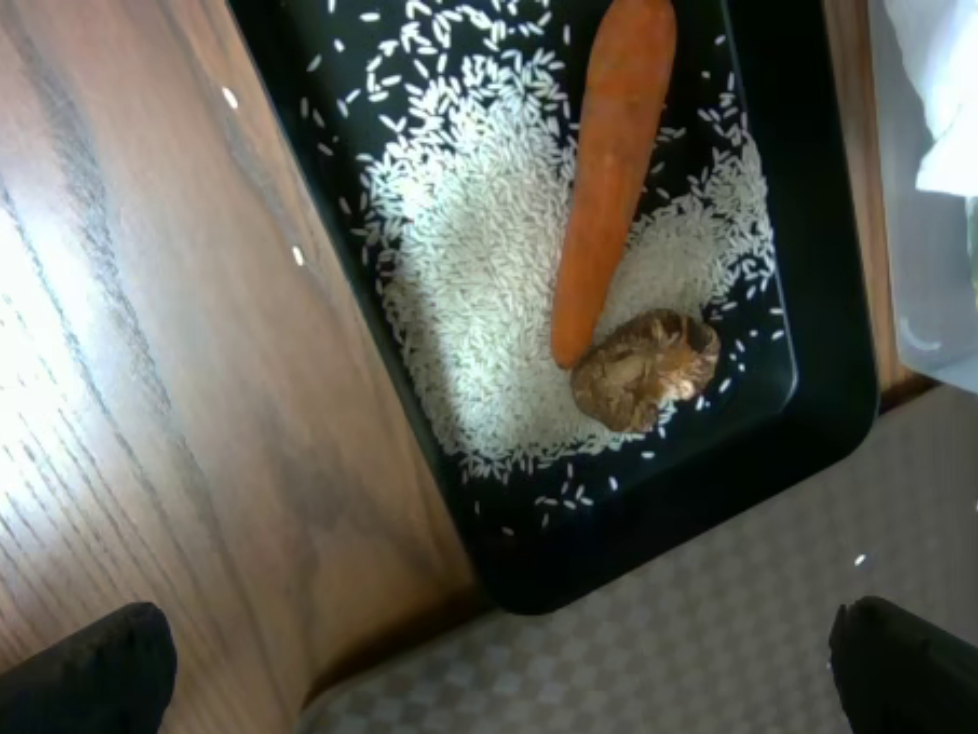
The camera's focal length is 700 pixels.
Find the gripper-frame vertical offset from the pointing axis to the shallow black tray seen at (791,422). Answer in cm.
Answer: Down 8.6 centimetres
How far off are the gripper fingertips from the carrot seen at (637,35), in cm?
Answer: 21.2 centimetres
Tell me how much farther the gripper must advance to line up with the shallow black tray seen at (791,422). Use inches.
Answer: 8.6 inches
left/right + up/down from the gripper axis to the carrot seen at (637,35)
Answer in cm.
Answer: Right 4.5 centimetres; up 7.6 centimetres
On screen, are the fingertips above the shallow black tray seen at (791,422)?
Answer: No
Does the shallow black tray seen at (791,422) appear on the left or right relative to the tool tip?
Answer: Right
